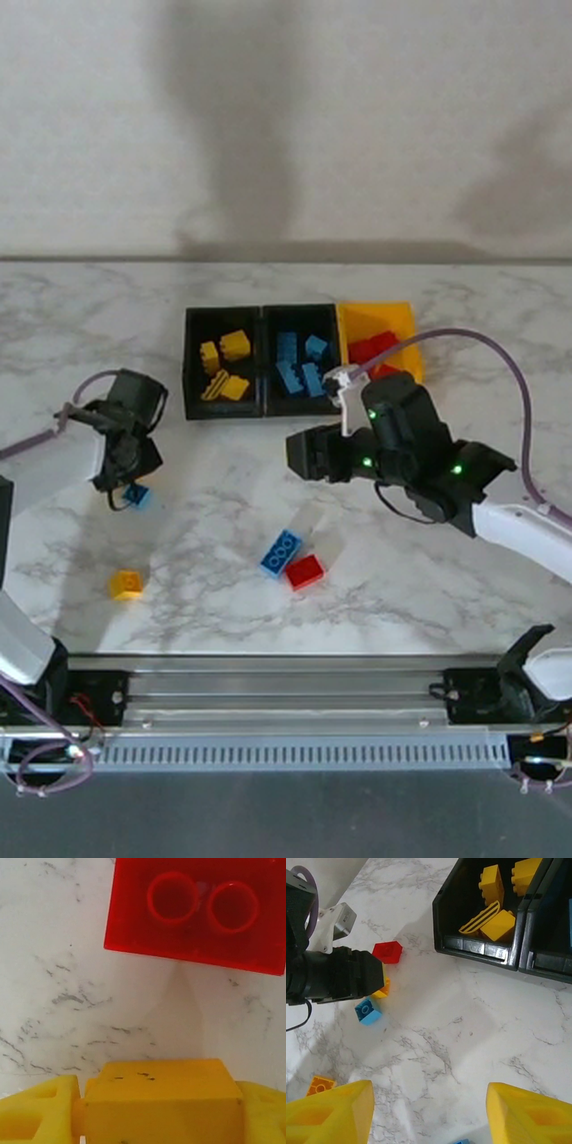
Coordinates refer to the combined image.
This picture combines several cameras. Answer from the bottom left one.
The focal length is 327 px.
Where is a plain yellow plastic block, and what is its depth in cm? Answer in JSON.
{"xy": [160, 1127], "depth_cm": 8.0}
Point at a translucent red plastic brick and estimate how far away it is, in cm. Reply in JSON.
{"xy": [205, 899], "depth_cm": 8.5}
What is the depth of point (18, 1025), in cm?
10.9
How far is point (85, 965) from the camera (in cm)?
10.7
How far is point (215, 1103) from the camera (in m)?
0.08
